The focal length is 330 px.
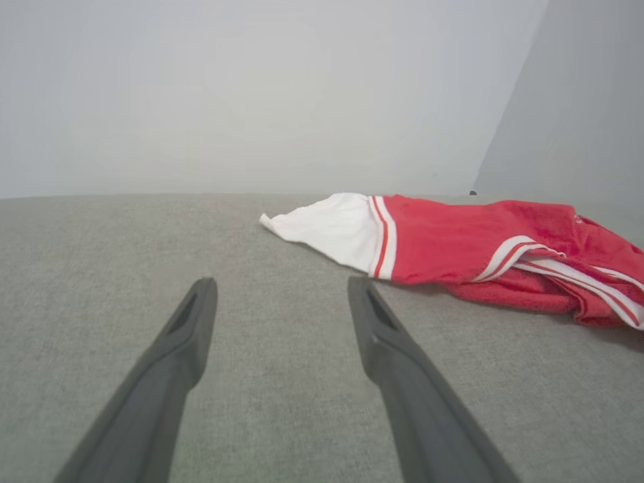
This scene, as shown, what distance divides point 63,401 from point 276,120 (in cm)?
54.4

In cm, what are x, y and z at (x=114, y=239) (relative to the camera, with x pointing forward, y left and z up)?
(28.1, 18.8, 0.2)

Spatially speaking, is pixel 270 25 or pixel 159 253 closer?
pixel 159 253

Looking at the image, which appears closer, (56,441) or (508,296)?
(56,441)

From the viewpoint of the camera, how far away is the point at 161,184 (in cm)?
60.6

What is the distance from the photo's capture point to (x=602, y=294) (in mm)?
254

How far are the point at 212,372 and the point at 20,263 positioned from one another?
20.0cm

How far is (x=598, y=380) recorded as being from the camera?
0.228 m

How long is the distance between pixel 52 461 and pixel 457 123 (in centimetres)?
77.6

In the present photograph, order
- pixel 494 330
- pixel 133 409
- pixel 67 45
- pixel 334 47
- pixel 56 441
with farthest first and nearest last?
pixel 334 47 > pixel 67 45 > pixel 494 330 > pixel 56 441 > pixel 133 409

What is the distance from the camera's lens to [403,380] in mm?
71

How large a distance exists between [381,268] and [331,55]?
454 mm

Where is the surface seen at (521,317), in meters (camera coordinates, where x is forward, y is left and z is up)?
(0.265, -0.153, -0.059)

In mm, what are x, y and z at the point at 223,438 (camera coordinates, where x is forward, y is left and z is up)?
(158, 50, -100)

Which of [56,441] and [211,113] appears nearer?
[56,441]

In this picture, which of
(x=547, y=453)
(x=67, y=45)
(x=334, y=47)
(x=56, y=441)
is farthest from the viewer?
(x=334, y=47)

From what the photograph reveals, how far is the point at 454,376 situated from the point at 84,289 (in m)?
0.264

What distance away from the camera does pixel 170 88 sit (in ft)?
1.730

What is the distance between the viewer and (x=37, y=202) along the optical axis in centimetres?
33.7

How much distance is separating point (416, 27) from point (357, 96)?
0.144 m

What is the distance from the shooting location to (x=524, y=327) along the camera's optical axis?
25.7 cm

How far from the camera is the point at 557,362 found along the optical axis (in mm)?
235

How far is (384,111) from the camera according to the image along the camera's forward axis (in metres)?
0.652
